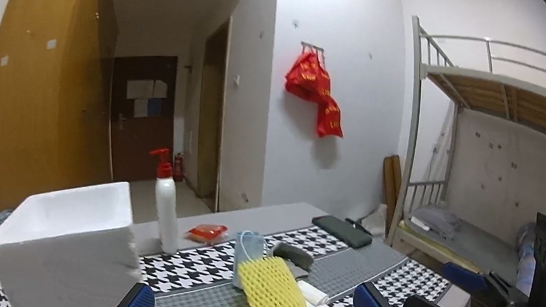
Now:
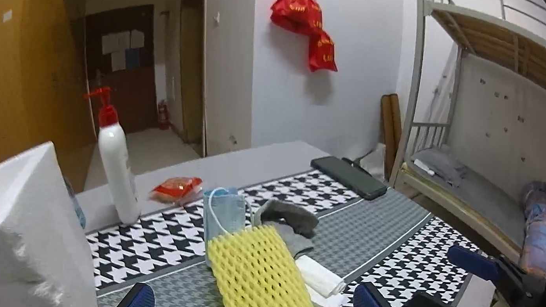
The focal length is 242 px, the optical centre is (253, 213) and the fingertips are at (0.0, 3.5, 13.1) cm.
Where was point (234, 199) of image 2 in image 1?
[257, 239]
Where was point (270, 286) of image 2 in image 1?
[278, 290]
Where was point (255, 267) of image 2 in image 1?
[269, 279]
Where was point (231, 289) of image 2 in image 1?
[253, 292]
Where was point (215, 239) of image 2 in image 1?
[243, 263]
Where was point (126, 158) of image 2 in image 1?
[175, 204]
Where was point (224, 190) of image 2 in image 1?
[250, 233]
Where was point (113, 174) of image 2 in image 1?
[165, 214]
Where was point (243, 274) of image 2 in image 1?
[261, 283]
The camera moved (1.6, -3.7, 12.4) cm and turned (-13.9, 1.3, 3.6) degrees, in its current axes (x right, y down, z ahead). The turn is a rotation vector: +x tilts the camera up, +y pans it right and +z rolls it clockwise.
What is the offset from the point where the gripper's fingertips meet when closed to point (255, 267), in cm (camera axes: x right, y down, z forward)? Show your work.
In image 1: (269, 279)
Lens distortion: small
Corrected for the turn = (269, 279) rotated by (13.9, -1.3, -3.6) degrees = (265, 218)
Shift in y = 218 - 267 = -49 px
Pixels from centre = 218 - 213 = 5 px
Depth = (focal length × move down - pixels from centre × move ahead) / shift = (242 × (-3.7) - 5 × 12.4) / (-49) = (-895.4 - 62) / (-49) = -957.4 / (-49) = 19.5 cm
Right of the camera = (x - centre x) × depth / focal length = (255 - 253) × 19.5 / 242 = 0.2 cm
Down from the camera = (y - centre y) × depth / focal length = (267 - 213) × 19.5 / 242 = 4.4 cm
Offset = (right, down, depth) - fingertips = (0.2, 4.4, 19.5) - (0.0, 3.5, 13.1) = (0.2, 0.9, 6.4) cm
Between the fingers? no
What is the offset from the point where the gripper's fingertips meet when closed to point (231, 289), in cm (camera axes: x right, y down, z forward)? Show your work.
In image 1: (253, 292)
Lens distortion: small
Corrected for the turn = (253, 292) rotated by (13.9, -1.3, -3.6) degrees = (251, 231)
Shift in y = 231 - 289 = -58 px
Pixels from centre = 231 - 213 = 18 px
Depth = (focal length × move down - pixels from centre × move ahead) / shift = (242 × (-3.7) - 18 × 12.4) / (-58) = (-895.4 - 223.2) / (-58) = -1118.6 / (-58) = 19.3 cm
Right of the camera ≈ -1.8 cm
Down from the camera ≈ 6.3 cm
Offset = (right, down, depth) - fingertips = (-1.8, 6.3, 19.3) - (0.0, 3.5, 13.1) = (-1.8, 2.8, 6.2) cm
Between the fingers? no
